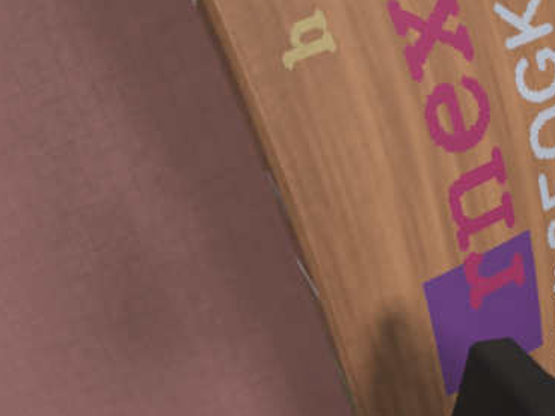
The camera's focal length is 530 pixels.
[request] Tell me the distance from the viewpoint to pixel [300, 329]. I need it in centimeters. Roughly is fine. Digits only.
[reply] 100
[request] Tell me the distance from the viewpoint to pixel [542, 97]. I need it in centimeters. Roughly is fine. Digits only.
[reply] 12
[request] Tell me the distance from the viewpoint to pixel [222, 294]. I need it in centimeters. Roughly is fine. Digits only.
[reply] 95
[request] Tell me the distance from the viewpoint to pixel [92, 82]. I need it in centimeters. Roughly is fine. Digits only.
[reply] 82
